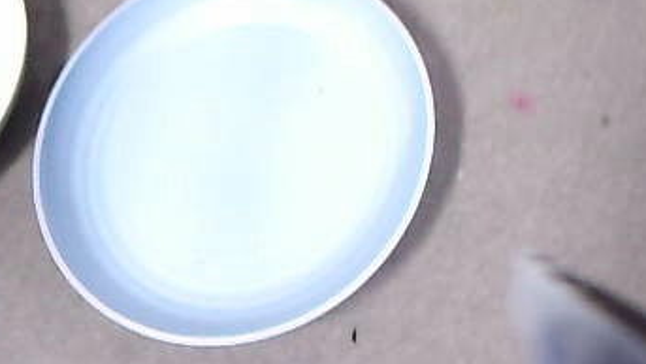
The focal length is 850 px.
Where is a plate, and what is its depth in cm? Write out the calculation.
Location: (236, 140)
Edge pixels: (34, 150), (432, 150)
Size in the image = 432 − 34 = 398 px
Real size ≈ 19.9 cm
Distance from the camera = focal length × real size / size in the image = 850 × 19.9 / 398 = 42.5 cm
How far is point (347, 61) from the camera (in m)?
0.44
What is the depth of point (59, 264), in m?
0.41
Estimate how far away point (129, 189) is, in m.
0.44
